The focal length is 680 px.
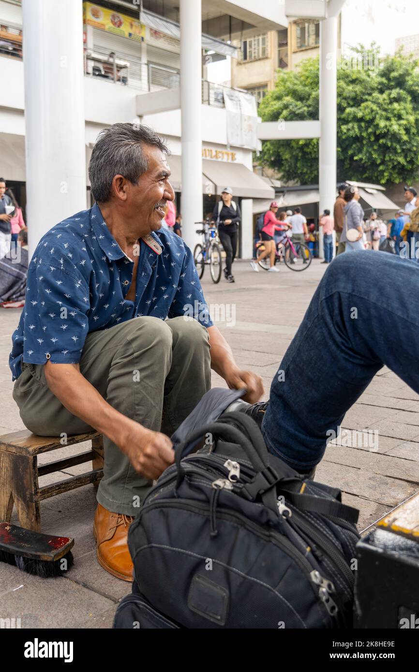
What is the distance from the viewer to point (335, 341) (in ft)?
4.86

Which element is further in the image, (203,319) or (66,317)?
(203,319)

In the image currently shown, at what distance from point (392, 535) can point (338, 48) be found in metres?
48.6

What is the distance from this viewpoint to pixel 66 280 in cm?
210

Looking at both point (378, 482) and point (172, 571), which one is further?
point (378, 482)

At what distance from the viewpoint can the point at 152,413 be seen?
2.11m

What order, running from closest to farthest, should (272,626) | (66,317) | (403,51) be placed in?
(272,626) → (66,317) → (403,51)

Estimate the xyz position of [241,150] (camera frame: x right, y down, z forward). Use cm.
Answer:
(119, -699, 2547)

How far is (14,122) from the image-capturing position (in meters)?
17.3

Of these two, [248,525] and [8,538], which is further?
[8,538]

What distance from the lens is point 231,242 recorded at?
43.2 ft

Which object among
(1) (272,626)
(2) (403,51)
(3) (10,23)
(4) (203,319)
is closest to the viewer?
(1) (272,626)

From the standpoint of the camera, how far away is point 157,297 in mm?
2559

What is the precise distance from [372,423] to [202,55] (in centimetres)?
2324

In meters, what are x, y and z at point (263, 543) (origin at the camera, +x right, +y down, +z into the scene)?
(0.11, 0.42, 1.36)

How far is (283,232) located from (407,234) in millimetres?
11844

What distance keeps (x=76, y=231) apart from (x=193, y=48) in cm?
1578

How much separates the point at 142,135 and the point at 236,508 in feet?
4.54

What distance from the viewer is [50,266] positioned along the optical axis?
6.86ft

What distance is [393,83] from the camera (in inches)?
1371

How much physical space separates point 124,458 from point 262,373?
9.34 feet

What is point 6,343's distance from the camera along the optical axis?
6.44 metres

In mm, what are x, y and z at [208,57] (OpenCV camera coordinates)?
(-44, -10101, 24516)
